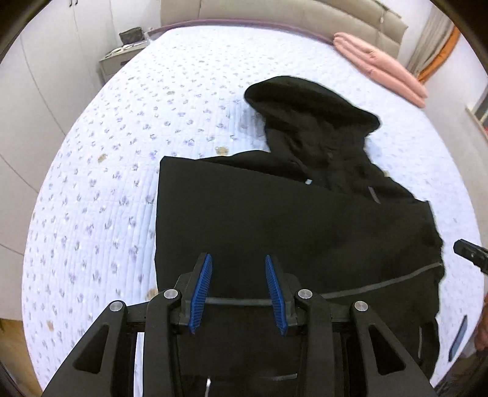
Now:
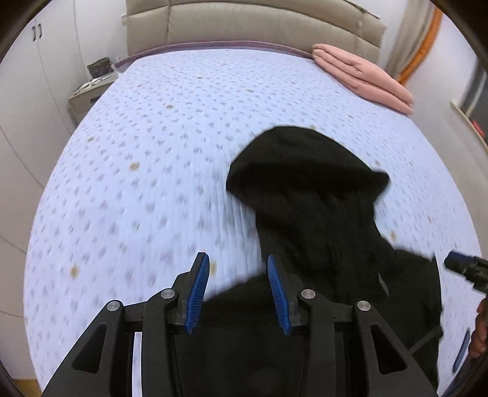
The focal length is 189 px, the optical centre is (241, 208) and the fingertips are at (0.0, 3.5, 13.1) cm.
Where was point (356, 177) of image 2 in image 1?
[352, 115]
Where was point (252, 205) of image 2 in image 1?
[262, 112]
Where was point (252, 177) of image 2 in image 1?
[264, 96]
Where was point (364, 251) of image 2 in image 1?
[355, 163]
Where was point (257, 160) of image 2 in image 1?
[269, 81]
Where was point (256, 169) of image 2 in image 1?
[268, 87]
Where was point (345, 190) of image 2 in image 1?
[342, 124]
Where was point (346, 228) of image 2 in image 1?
[339, 147]
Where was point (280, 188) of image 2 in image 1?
[286, 108]
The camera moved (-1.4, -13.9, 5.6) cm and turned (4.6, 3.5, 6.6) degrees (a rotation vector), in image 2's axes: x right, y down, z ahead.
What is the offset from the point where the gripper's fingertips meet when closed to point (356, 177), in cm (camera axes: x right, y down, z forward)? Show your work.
Match in image 1: (352, 115)
Lens distortion: too large to triangulate
Depth by eye ≈ 27.5 cm
Right of the camera ≈ 19.5 cm
Down from the camera ≈ -5.1 cm
From the fingertips = (right, down, depth) − fingertips = (19.5, -5.1, 27.5) − (0.0, 3.5, 13.1) = (19.5, -8.6, 14.4) cm
Would closing now pinch that exact spot? no
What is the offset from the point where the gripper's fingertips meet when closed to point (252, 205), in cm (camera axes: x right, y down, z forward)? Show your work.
Match in image 1: (262, 112)
Lens distortion: too large to triangulate
Depth by eye ≈ 25.4 cm
Right of the camera = (x − centre x) × depth ÷ focal length = (252 − 241) × 25.4 ÷ 189 = 1.5 cm
Down from the camera = (y − centre y) × depth ÷ focal length = (205 − 208) × 25.4 ÷ 189 = -0.4 cm
From the fingertips = (right, down, depth) − fingertips = (1.5, -0.4, 25.4) − (0.0, 3.5, 13.1) = (1.5, -3.9, 12.3) cm
Would closing now pinch that exact spot? no
